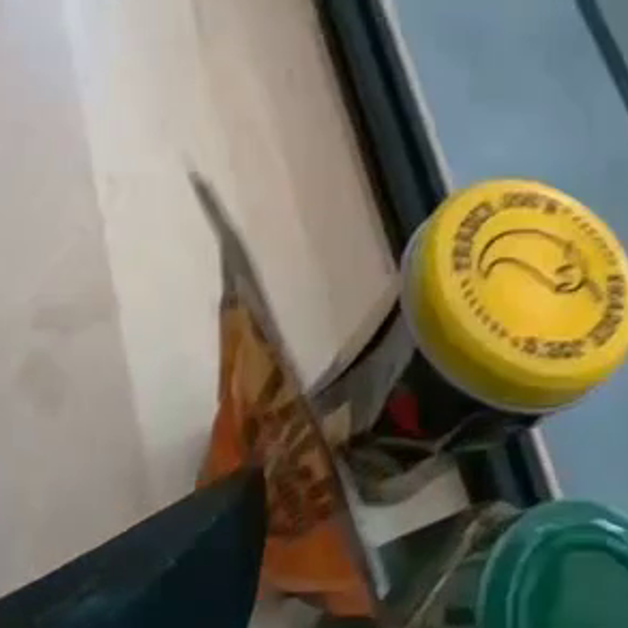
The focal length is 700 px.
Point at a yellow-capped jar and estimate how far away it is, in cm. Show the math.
Pixel: (509, 333)
Edges: (416, 235), (524, 427)
Size in the image = √((524 − 416)² + (427 − 235)²) = 220 px
Actual size ≈ 4.6 cm
Depth = focal length × actual size / size in the image = 700 × 4.6 / 220 = 14.6 cm
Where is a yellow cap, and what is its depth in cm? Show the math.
Pixel: (521, 288)
Edges: (431, 218), (611, 372)
Size in the image = √((611 − 431)² + (372 − 218)²) = 237 px
Actual size ≈ 4.7 cm
Depth = focal length × actual size / size in the image = 700 × 4.7 / 237 = 13.9 cm
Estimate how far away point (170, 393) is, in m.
0.22
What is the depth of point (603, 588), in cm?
12.2
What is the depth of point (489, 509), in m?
0.14
